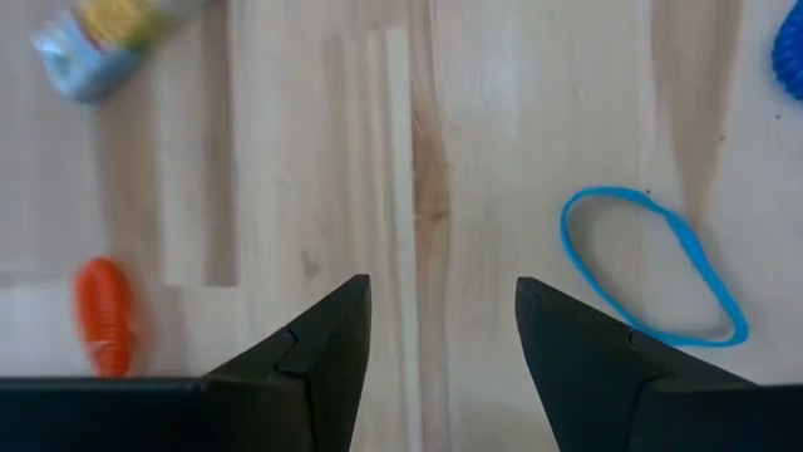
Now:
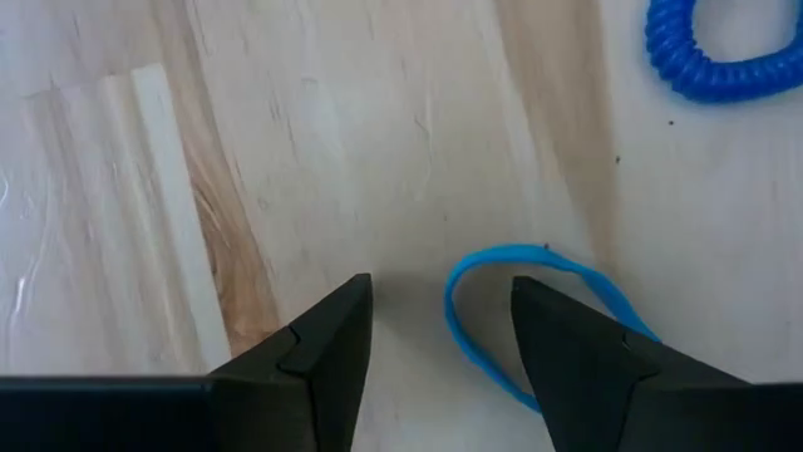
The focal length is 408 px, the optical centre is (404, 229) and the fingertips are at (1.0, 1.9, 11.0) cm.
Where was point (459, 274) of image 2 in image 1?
[576, 200]
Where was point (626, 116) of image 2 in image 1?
[739, 106]
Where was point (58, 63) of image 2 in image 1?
[342, 19]
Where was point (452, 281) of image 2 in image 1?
[570, 204]
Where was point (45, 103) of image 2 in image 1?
[331, 45]
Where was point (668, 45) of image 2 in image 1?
[789, 55]
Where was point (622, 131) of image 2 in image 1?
[733, 118]
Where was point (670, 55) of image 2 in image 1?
[788, 63]
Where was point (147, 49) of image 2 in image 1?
[398, 15]
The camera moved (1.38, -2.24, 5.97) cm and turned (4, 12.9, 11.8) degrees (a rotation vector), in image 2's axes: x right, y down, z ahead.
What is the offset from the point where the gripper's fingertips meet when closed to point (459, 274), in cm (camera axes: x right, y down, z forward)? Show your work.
Same point in image 1: (576, 200)
Lens distortion: small
Corrected for the turn = (576, 200) rotated by (-4, -12.9, -11.8) degrees = (470, 206)
Parallax in y = 206 - 274 = -68 px
Pixels from centre = 206 - 229 = -23 px
Depth = (focal length * move down - pixels from centre * move ahead) / parallax = (408 * (-2.24) - (-23) * 5.97) / (-68) = (-913.92 - (-137.31)) / (-68) = -776.61 / (-68) = 11.4 cm
Right of the camera = (x - centre x) * depth / focal length = (459 - 404) * 11.4 / 408 = 1.5 cm
Down from the camera = (y - centre y) * depth / focal length = (274 - 229) * 11.4 / 408 = 1.3 cm
From the fingertips = (right, down, depth) - fingertips = (1.5, 1.3, 11.4) - (1.0, 1.9, 11.0) = (0.5, -0.6, 0.4) cm
Between the fingers? maybe
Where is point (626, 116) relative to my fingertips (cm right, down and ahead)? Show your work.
Same point in image 1: (739, 106)
Lens distortion: too large to triangulate
Depth by eye: about 11.0 cm
Right of the camera = (x - centre x) * depth / focal length = (626 - 404) * 11.0 / 408 = 6.0 cm
Down from the camera = (y - centre y) * depth / focal length = (116 - 229) * 11.0 / 408 = -3.0 cm
From the fingertips = (right, down, depth) - fingertips = (6.0, -3.0, 11.0) - (1.0, 1.9, 11.0) = (5.0, -4.9, 0.0) cm
Between the fingers? no
